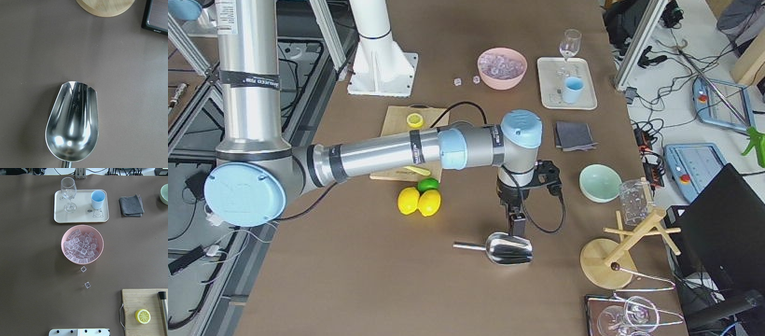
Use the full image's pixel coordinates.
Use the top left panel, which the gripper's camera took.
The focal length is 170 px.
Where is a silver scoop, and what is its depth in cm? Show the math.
Pixel: (72, 122)
Opposite edges: (47, 123), (98, 135)
Apparent size = √((98 − 47)² + (135 − 123)²) = 52 px
True size ≈ 10.2 cm
Depth = focal length × true size / apparent size = 170 × 10.2 / 52 = 33.3 cm
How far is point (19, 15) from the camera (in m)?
0.33
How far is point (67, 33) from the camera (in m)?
0.34
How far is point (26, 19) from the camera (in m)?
0.33
